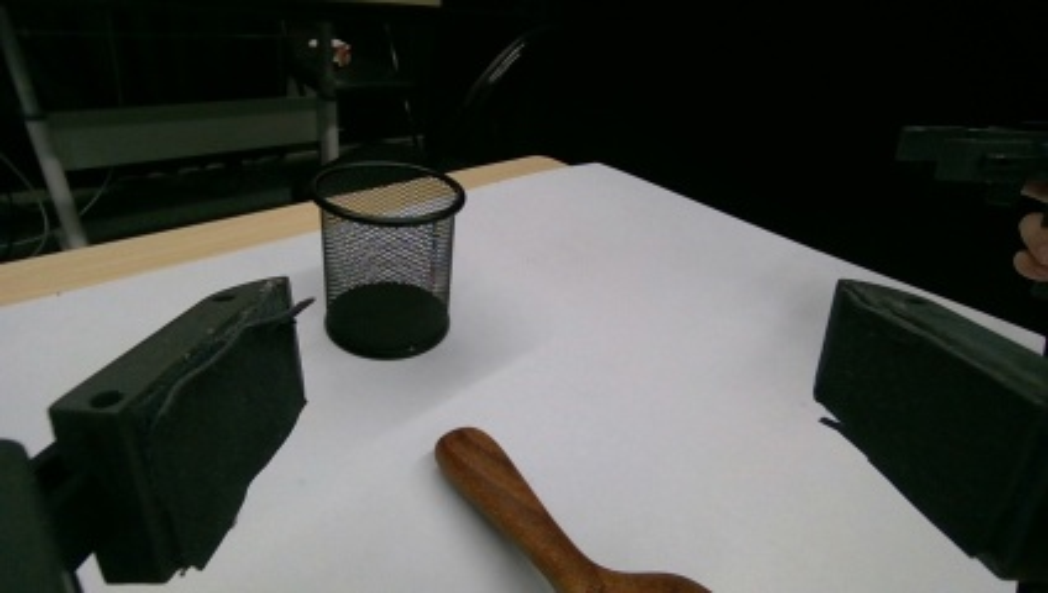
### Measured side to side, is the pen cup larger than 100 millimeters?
no

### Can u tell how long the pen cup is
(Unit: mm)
Roughly 126 millimeters.

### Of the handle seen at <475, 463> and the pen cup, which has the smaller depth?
The handle, by the look of it.

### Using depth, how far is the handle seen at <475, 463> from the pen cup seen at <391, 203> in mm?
Somewhere around 189 millimeters.

